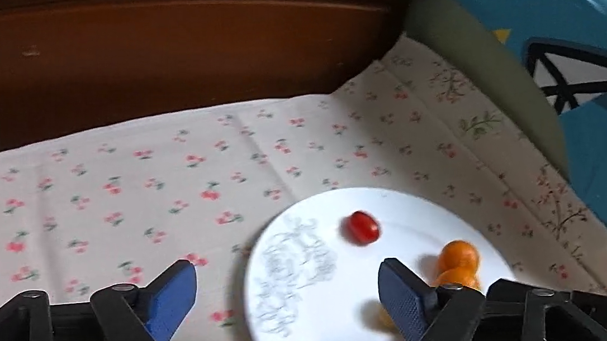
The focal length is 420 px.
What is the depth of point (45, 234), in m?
0.255
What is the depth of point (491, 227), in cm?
33.8
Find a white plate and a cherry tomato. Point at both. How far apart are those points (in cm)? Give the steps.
White plate: at (310, 283), depth: about 26.8 cm
Cherry tomato: at (363, 225), depth: about 29.8 cm
Gap across the image: about 5.3 cm
Depth gap = 29.8 - 26.8 = 3.0 cm
Distance = sqrt(gap across the image^2 + depth gap^2) = sqrt(5.3^2 + 3.0^2) = 6.1 cm
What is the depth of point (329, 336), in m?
0.241
